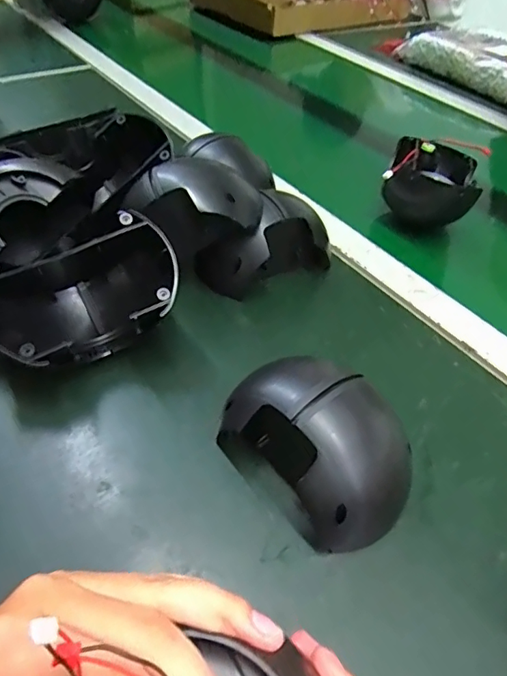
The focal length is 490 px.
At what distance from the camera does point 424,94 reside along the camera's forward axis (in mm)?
894

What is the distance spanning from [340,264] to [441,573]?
0.290m

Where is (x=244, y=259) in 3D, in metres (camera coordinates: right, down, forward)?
(-0.007, -0.069, 0.429)

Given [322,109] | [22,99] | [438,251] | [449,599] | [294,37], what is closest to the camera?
[449,599]

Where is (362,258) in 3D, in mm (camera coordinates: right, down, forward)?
(111, -80, 493)

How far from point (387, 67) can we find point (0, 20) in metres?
0.706

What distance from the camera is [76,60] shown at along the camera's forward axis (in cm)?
80.9

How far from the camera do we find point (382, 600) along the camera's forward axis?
27.5cm

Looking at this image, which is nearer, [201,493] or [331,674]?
[331,674]

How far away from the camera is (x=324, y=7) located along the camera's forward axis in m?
1.029

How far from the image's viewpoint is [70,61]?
813 millimetres

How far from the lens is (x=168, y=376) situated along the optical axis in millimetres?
380

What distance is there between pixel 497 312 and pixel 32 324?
33.42 inches

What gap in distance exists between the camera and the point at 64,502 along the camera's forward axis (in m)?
0.304

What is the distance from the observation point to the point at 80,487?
31.2 cm

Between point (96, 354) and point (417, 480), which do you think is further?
point (96, 354)

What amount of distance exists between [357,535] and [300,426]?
0.079m

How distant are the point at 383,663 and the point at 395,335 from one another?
0.245 m

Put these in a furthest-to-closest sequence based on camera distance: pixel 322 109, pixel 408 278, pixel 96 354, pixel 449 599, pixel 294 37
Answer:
pixel 322 109, pixel 294 37, pixel 408 278, pixel 96 354, pixel 449 599

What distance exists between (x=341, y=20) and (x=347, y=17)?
0.050 feet

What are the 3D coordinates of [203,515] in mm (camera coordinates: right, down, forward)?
(-31, 110, 306)

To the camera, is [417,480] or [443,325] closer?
[417,480]

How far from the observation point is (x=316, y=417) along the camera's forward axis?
27.8 centimetres
